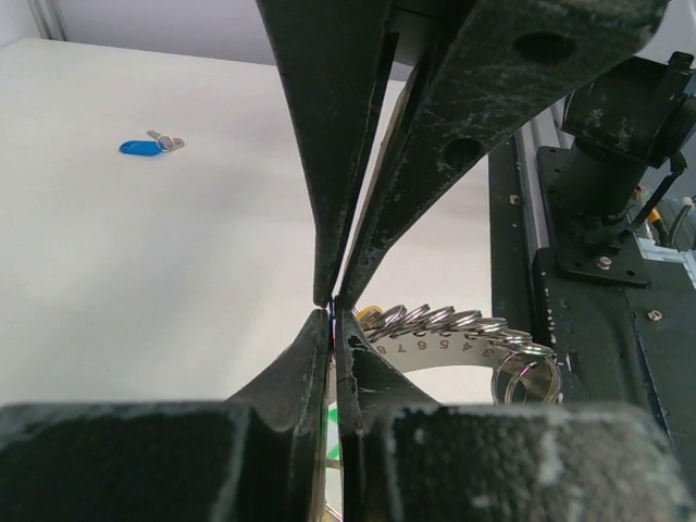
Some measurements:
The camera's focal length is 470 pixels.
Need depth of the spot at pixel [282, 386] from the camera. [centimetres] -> 8.5
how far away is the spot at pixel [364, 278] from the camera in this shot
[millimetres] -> 136
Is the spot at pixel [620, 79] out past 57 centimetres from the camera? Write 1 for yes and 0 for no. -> 0
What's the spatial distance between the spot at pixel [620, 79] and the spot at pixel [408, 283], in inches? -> 8.3
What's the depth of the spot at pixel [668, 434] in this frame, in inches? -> 11.0
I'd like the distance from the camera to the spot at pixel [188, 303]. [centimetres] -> 34.2
